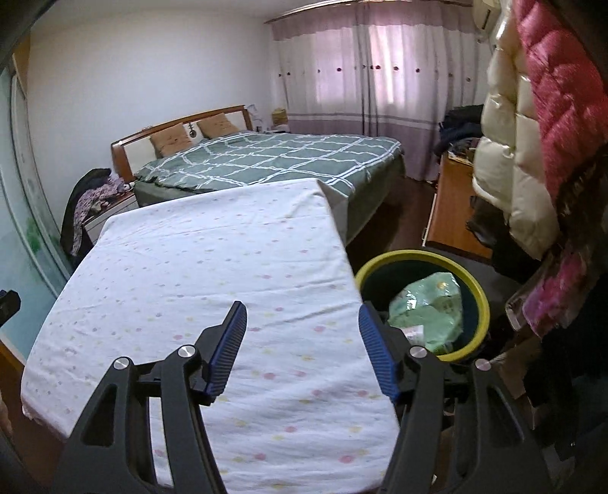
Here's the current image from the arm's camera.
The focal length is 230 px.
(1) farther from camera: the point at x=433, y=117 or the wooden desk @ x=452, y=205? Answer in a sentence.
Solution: The farther one is the point at x=433, y=117.
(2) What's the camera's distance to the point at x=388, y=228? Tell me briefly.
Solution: Depth: 1.94 metres.
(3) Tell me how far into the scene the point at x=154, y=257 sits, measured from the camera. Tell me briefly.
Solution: 0.39 metres from the camera.
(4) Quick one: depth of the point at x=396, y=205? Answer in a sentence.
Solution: I'd estimate 2.29 metres.
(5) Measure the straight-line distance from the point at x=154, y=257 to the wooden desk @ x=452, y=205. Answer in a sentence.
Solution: The distance is about 1.06 metres.
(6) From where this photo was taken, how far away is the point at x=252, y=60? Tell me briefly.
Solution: Roughly 2.67 metres.
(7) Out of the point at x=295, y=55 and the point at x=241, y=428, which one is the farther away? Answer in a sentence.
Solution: The point at x=295, y=55 is farther.
